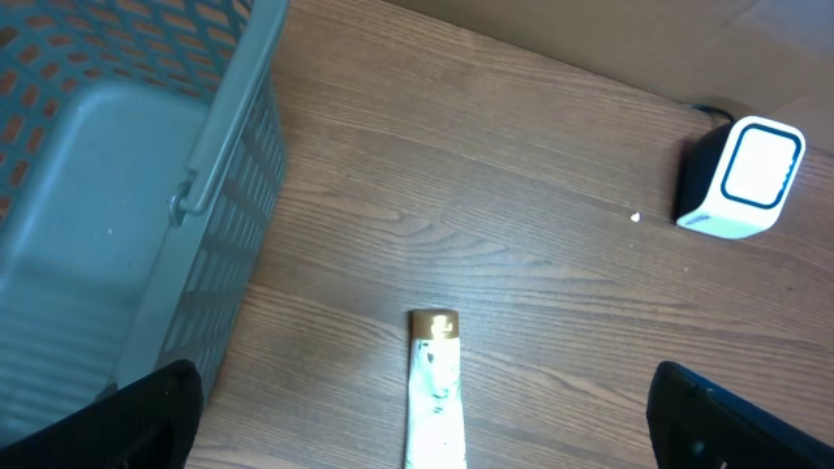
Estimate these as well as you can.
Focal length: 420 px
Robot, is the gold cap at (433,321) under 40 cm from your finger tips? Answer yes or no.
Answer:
yes
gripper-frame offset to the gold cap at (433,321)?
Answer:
1.4 cm right, 19.6 cm down and 27.8 cm forward
